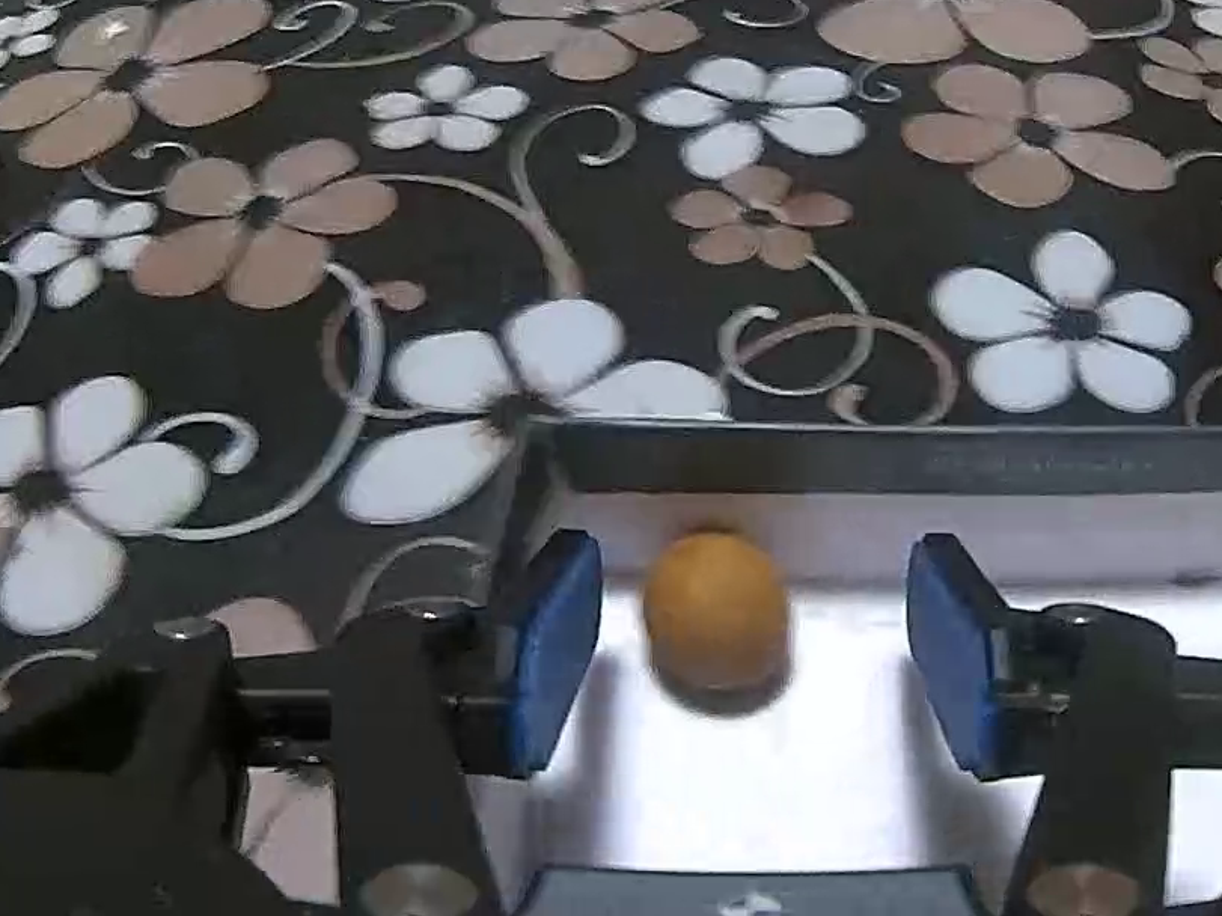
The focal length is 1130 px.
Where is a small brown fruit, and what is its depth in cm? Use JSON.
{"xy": [719, 606], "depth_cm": 17.0}
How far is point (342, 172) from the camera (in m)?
0.287
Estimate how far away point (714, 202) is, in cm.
27.9
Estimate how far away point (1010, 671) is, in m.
0.104
